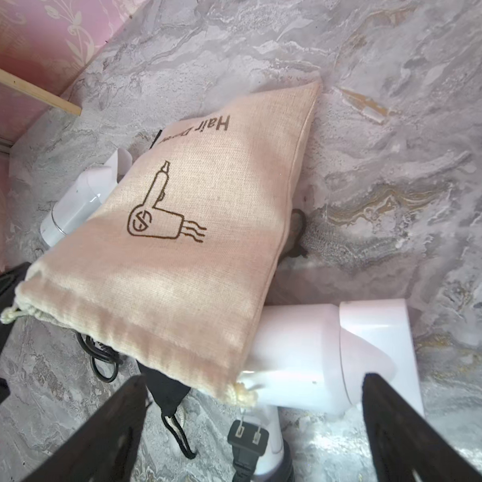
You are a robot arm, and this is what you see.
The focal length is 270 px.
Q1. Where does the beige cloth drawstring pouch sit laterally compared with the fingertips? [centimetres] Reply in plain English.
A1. Lining my fingers up with the beige cloth drawstring pouch takes a sideways move of 6.8cm to the left.

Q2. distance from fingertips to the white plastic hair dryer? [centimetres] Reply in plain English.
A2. The straight-line distance between the gripper tips and the white plastic hair dryer is 34.2cm.

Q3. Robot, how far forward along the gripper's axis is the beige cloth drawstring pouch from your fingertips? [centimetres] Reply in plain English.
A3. The forward distance from the fingertips along the gripper's pointing direction to the beige cloth drawstring pouch is 11.8cm.

